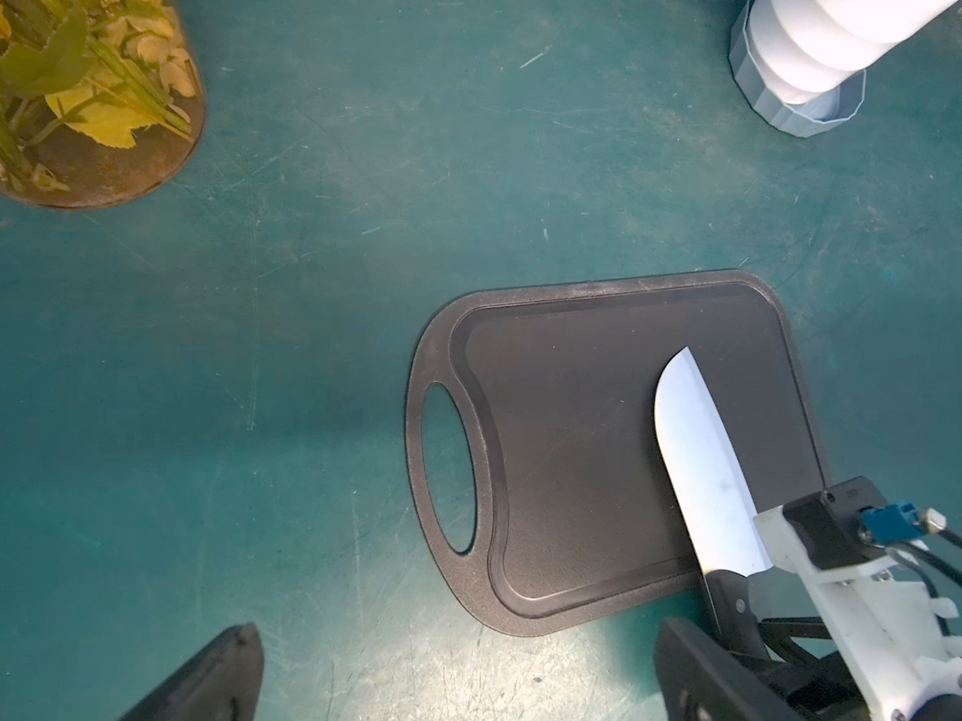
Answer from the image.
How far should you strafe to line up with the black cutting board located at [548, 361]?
5.7 centimeters right.

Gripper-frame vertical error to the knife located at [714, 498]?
9.7 centimeters down.

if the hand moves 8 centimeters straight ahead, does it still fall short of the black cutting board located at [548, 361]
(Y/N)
Y.

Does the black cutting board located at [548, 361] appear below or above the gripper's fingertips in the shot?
Above.

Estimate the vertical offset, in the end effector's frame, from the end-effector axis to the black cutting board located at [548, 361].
2.2 centimeters down.

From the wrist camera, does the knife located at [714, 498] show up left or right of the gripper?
Right.

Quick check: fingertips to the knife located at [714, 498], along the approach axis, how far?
14.8 centimeters.

